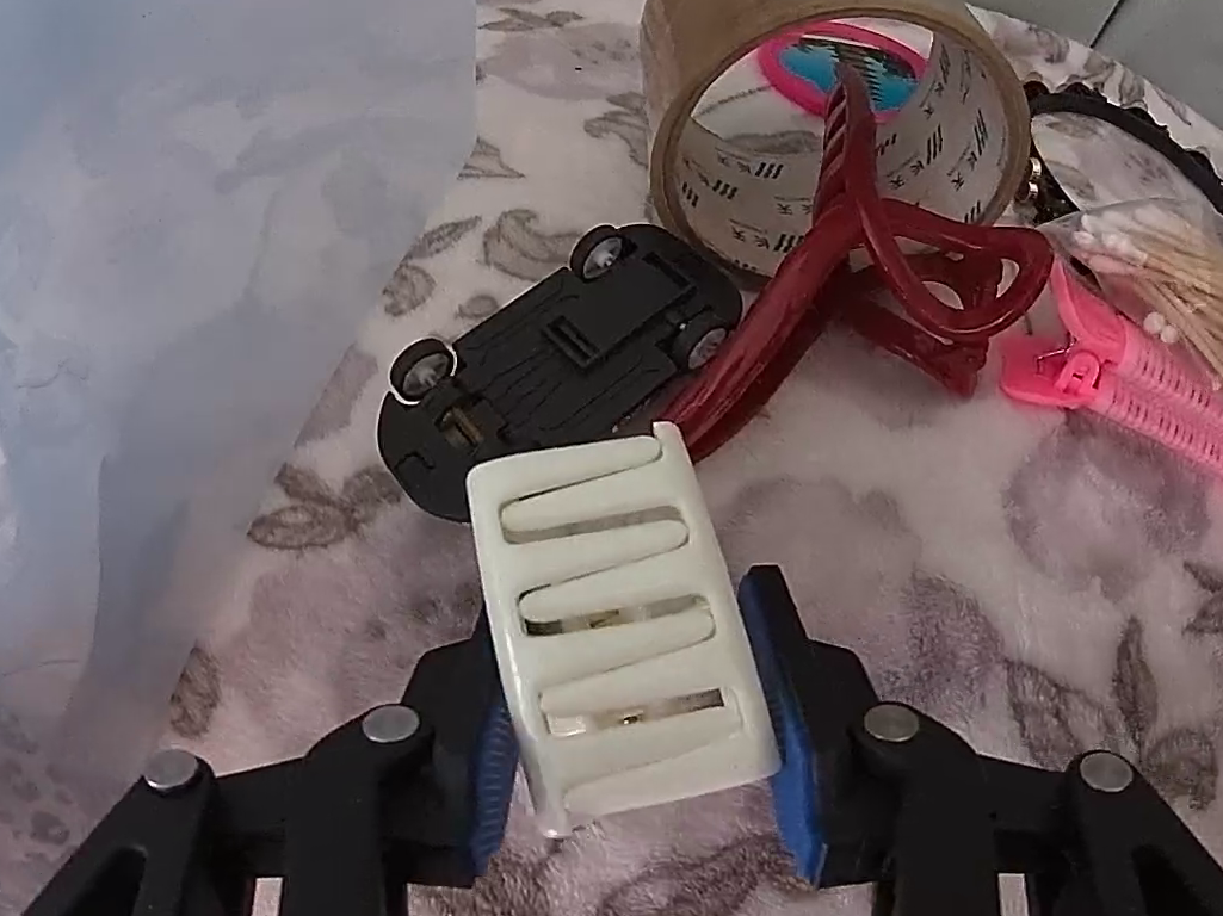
[request] Along the camera's axes, how far is it from the white slotted hair clip @ (623, 630) to the black toy car @ (563, 356) in each of left/right, up/down and forward/back? A rough figure will do.
[reply] 1 centimetre to the left, 4 centimetres up, 5 centimetres forward
[request] Estimate the width of the white slotted hair clip @ (623, 630): is it below 8 centimetres? (yes/no)
[reply] yes
